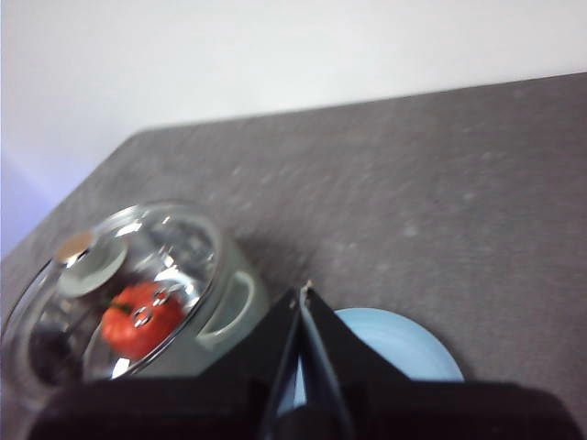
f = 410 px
Which way should the camera turn, left or right, for the plate at column 394, row 343 to leave the frame before whatever is at the centre of the current view does?
left
Pulling the plate at column 394, row 343 to centre it in the picture: is the leading edge its left or right side?
left
